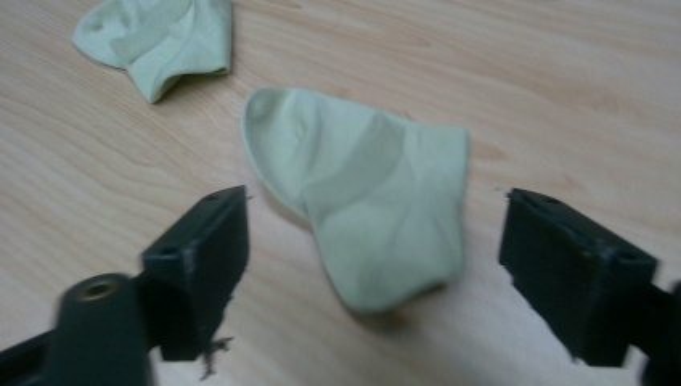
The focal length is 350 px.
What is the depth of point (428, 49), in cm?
22.2
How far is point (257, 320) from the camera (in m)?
0.144
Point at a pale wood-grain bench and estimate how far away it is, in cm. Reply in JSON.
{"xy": [564, 82], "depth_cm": 20.2}
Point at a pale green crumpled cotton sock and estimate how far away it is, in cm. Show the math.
Position in the image: (370, 211)
Edge pixels: (276, 198), (462, 204)
Size in the image = √((462 − 276)² + (204 − 198)²) = 186 px
True size ≈ 8.9 cm
Depth = focal length × true size / size in the image = 350 × 8.9 / 186 = 16.7 cm
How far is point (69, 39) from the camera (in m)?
0.247
